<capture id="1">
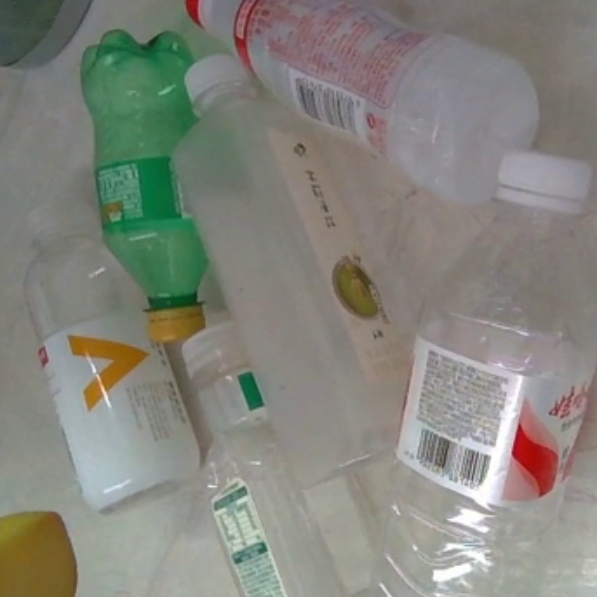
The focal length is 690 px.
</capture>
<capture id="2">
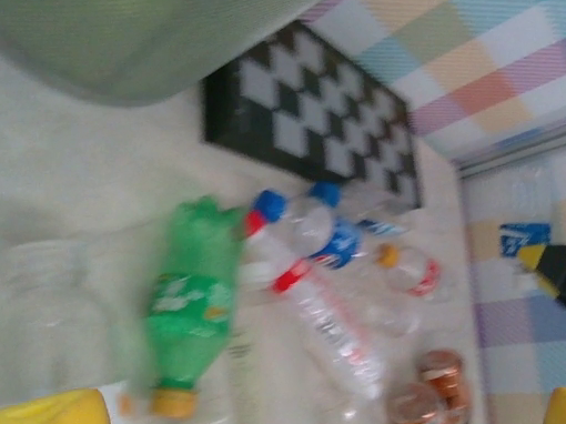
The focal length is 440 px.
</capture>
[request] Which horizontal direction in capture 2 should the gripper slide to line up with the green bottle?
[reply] Left.
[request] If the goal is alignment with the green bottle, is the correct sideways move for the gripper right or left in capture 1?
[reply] Left.
